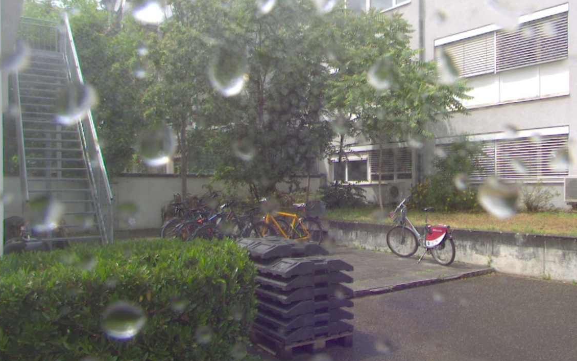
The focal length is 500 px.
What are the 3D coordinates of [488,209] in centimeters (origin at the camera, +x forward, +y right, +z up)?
(1353, 556, -76)

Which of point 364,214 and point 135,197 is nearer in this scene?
point 364,214

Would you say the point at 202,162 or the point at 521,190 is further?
the point at 202,162

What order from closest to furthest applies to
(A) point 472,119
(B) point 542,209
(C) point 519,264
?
(C) point 519,264 → (B) point 542,209 → (A) point 472,119

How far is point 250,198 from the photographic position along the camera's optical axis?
17.9 m

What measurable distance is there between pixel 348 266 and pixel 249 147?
819cm

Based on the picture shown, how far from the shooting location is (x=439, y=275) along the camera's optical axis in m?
7.88

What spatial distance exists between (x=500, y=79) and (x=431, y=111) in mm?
2868

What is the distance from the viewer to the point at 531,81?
1357 cm

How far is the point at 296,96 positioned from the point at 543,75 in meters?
6.78

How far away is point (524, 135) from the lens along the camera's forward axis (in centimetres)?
1356

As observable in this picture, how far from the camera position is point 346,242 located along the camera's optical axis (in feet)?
37.4

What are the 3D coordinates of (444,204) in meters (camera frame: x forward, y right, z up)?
(13.17, 4.18, -0.62)

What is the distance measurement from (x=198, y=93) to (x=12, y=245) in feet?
25.9

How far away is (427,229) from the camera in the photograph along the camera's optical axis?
8.72m

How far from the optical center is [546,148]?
1313 cm

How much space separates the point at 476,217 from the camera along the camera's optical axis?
11.3 metres

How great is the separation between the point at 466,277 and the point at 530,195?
18.1 feet

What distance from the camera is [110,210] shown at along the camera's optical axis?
8.19 metres

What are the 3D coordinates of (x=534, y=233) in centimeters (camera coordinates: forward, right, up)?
(798, 404, -85)

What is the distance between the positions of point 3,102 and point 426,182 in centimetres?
1173

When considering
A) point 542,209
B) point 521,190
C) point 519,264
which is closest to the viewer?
point 519,264

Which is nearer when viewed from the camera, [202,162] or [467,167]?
[467,167]
